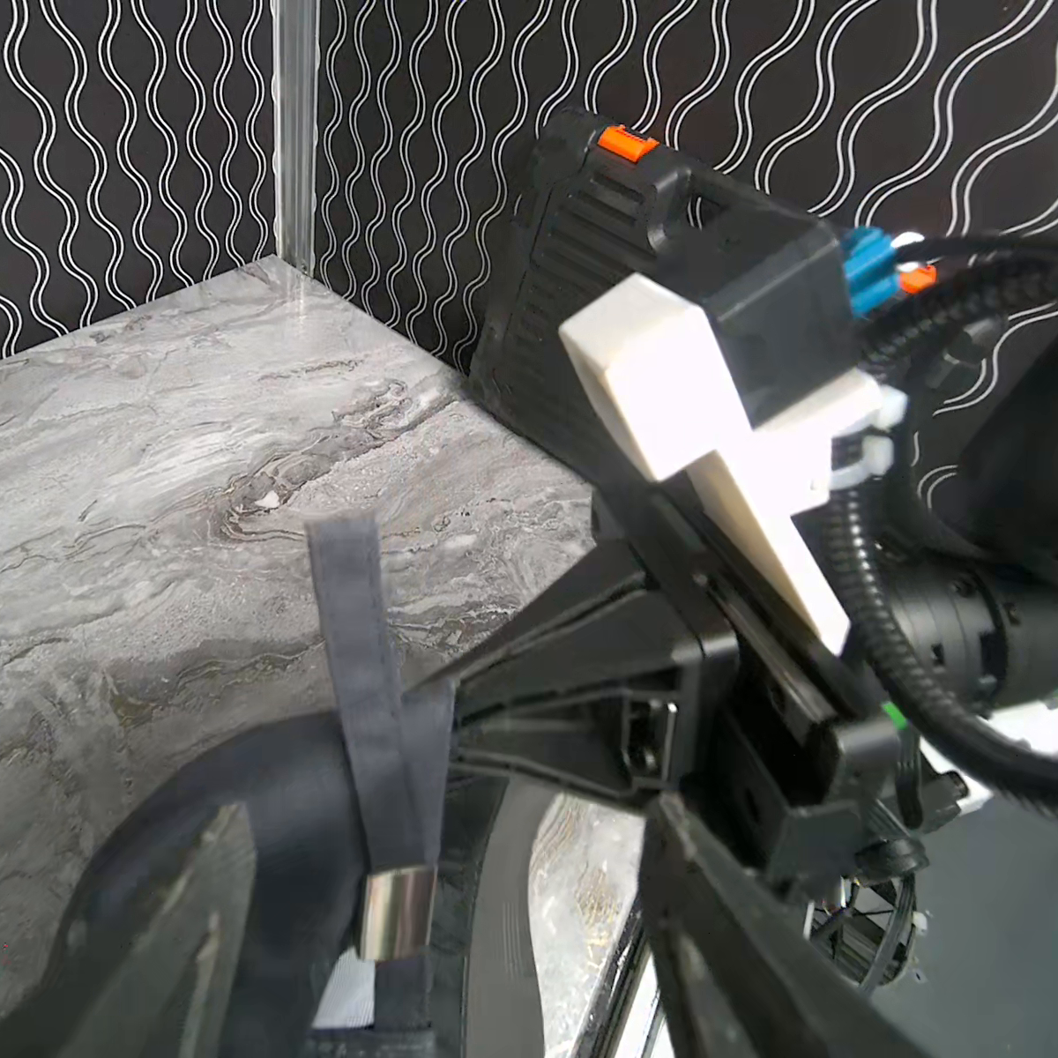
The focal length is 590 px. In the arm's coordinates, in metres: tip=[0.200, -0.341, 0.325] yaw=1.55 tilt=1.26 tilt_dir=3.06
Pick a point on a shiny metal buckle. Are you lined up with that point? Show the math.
Shiny metal buckle: at (396, 918)
Where the gripper would land if lowered vertically: (388, 936)
Gap right in the image ~ 0.002 m
Gap up in the image ~ 0.003 m
Image right, in the arm's axes = (cos(yaw), sin(yaw)) = (cos(1.55), sin(1.55)) = (0.021, 1.000)
Image up, in the arm's axes = (-sin(yaw), cos(yaw)) = (-1.000, 0.021)
Move = gap right * image right + gap up * image up = 0.002 * (0.021, 1.000) + 0.003 * (-1.000, 0.021) = (-0.003, 0.002) m
Goal = tip + move = (0.200, -0.341) + (-0.003, 0.002) = (0.197, -0.339) m
Distance to move = sqrt((-0.003)**2 + 0.002**2) = 0.004 m
Lined up (within 0.02 m)? 0.004 < 0.02, so yes
